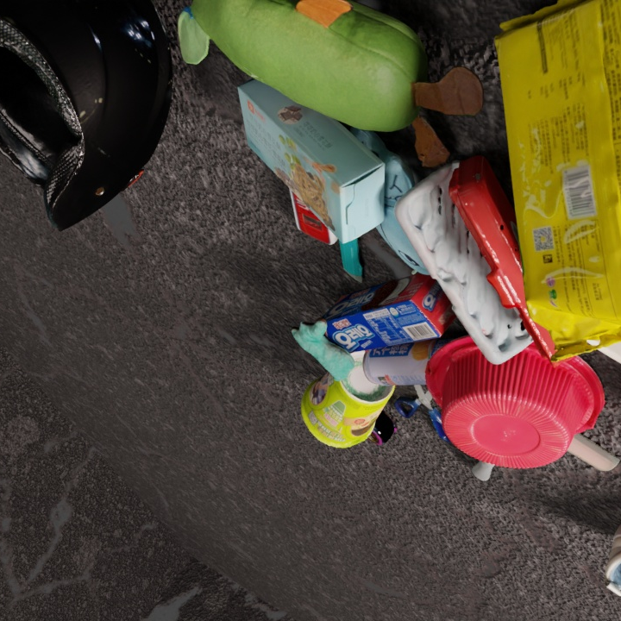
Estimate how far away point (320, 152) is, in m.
0.714
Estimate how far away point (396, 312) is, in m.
0.886
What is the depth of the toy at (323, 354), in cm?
96.6
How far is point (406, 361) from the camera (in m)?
0.903
